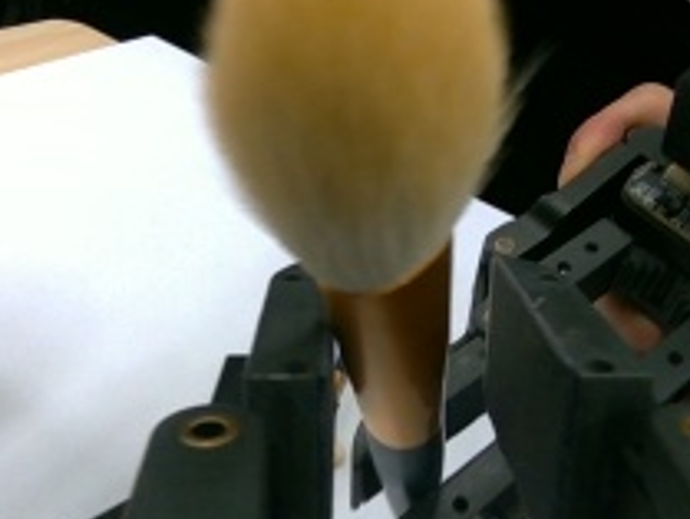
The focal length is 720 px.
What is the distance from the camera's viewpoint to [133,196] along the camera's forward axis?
41.8cm

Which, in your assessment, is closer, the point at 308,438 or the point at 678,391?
the point at 308,438

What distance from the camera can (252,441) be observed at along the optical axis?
0.230ft

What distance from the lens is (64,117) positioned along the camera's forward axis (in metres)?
0.464

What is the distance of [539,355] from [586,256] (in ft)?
0.318

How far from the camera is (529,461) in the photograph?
0.282ft

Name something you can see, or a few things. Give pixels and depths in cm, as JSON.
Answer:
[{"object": "gold ferrule", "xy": [397, 358], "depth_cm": 8.8}]

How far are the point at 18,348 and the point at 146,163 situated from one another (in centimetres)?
17.1

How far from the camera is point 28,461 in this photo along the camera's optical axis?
269mm

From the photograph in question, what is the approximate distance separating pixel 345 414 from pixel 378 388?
0.804 feet

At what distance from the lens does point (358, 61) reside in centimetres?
6.1

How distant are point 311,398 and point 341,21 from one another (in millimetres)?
39

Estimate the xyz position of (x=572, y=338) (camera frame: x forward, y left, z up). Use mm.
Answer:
(80, -26, -9)

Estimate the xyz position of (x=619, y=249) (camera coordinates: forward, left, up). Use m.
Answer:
(0.174, -0.067, 0.002)

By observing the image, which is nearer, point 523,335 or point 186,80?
point 523,335

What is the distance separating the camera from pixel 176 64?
57.1 cm

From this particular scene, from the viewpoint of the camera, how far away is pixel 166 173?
1.462 ft

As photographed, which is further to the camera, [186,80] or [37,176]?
[186,80]
